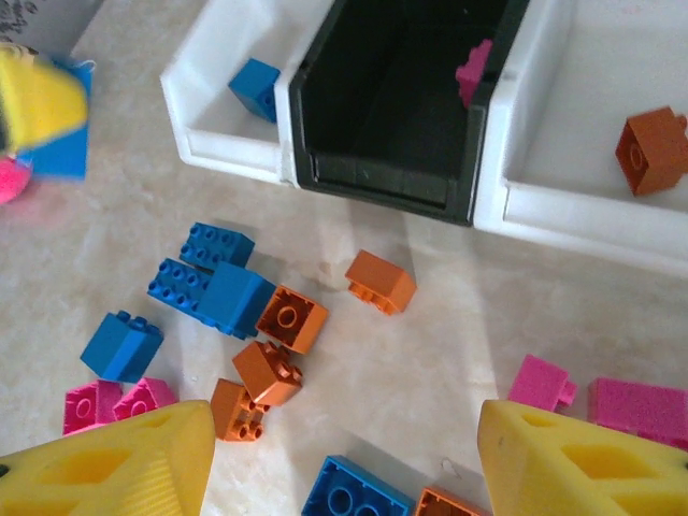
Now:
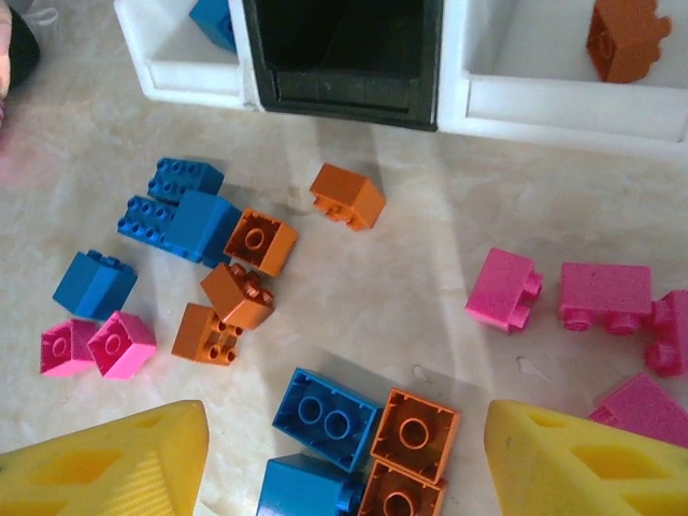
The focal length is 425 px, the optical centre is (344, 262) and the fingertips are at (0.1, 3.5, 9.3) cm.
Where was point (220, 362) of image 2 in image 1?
[247, 439]
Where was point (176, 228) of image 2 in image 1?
[210, 300]
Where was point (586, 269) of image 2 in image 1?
[621, 385]
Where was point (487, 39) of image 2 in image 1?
[522, 143]
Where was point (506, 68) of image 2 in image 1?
[536, 167]
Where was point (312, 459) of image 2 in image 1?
out of view
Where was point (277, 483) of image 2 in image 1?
out of view
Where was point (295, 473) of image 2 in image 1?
out of view
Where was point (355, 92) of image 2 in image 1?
[392, 183]
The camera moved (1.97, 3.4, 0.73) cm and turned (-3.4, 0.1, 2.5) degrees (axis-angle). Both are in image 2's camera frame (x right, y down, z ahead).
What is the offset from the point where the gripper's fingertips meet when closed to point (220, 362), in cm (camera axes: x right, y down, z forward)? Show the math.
Same point in image 1: (247, 439)
Lens distortion: small
Corrected for the turn = (247, 439) rotated by (3.4, -0.1, -2.5) degrees = (256, 414)
Parallax in y = 414 - 362 = 52 px
Pixels from centre = 414 - 262 = 152 px
Depth = (focal length * move down - pixels from centre * move ahead) / parallax = (425 * 3.4 - 152 * 0.73) / 52 = (1445 - 110.96) / 52 = 1334.04 / 52 = 25.7 cm
Right of the camera = (x - centre x) * depth / focal length = (220 - 344) * 25.7 / 425 = -7.5 cm
Down from the camera = (y - centre y) * depth / focal length = (362 - 262) * 25.7 / 425 = 6.0 cm
From the fingertips = (right, down, depth) - fingertips = (-7.5, 6.0, 25.7) - (0.1, 3.5, 9.3) = (-7.6, 2.5, 16.4) cm
Between the fingers? no
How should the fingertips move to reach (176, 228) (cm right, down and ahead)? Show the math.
Same point in image 1: (210, 300)
Lens distortion: small
Corrected for the turn = (210, 300) rotated by (3.4, -0.1, -2.5) degrees = (211, 281)
Parallax in y = 281 - 228 = 53 px
Pixels from centre = 281 - 262 = 19 px
Depth = (focal length * move down - pixels from centre * move ahead) / parallax = (425 * 3.4 - 19 * 0.73) / 53 = (1445 - 13.87) / 53 = 1431.13 / 53 = 27.0 cm
Right of the camera = (x - centre x) * depth / focal length = (176 - 344) * 27.0 / 425 = -10.7 cm
Down from the camera = (y - centre y) * depth / focal length = (228 - 262) * 27.0 / 425 = -2.2 cm
From the fingertips = (right, down, depth) - fingertips = (-10.7, -2.2, 27.0) - (0.1, 3.5, 9.3) = (-10.8, -5.7, 17.7) cm
Between the fingers? no
